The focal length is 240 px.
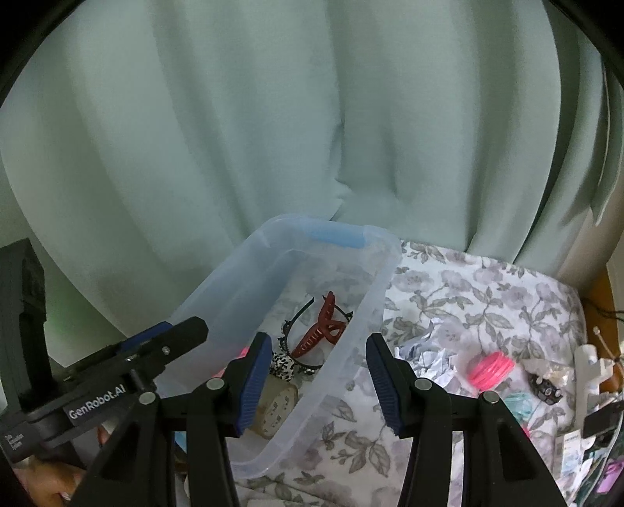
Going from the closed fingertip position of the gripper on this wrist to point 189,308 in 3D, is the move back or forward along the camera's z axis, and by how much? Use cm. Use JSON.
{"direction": "forward", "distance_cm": 13.9}

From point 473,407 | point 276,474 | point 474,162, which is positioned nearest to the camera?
point 473,407

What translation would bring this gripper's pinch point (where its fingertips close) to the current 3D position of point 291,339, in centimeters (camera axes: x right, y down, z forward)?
(-4.3, 7.1, 26.0)

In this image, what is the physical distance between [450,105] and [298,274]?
41.2 centimetres

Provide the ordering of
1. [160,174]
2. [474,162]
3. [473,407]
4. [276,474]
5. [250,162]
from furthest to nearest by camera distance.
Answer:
[250,162] → [474,162] → [160,174] → [276,474] → [473,407]

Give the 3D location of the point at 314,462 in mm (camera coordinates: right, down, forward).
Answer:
(-2, 241, 239)

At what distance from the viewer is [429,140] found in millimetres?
289

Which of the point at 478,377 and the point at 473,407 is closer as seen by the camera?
the point at 473,407

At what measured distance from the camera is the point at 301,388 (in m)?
0.322

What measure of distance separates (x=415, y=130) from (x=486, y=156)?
12.4 centimetres

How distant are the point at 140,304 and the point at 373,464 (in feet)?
1.255

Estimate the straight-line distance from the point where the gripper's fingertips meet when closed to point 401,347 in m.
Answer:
0.190

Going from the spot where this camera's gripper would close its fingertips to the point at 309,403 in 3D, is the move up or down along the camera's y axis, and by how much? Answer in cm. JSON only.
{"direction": "down", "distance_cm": 6.1}

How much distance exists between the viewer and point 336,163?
440 millimetres

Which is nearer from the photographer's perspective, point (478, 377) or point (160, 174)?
point (478, 377)

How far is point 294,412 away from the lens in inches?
6.21

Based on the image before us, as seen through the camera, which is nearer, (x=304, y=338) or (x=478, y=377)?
(x=478, y=377)

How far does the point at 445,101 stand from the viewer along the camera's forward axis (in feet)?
0.775

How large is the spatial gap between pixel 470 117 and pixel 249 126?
356 mm

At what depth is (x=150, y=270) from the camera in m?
0.295

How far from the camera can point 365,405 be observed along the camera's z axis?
0.285 meters

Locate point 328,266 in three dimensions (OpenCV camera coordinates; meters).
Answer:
(0.026, -0.016, 0.488)

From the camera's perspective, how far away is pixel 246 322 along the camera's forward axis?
1.237ft

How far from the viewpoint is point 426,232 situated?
433 millimetres

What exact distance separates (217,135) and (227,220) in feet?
0.513

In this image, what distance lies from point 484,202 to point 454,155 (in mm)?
94

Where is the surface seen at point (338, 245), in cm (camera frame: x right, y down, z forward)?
(3.0, -3.9, 32.2)
